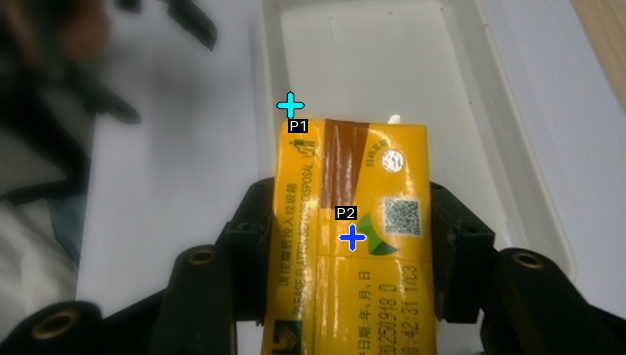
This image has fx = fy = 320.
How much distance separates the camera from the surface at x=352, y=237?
8.0 cm

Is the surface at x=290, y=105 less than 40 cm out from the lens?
yes

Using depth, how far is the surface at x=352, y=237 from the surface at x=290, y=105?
23.7 cm

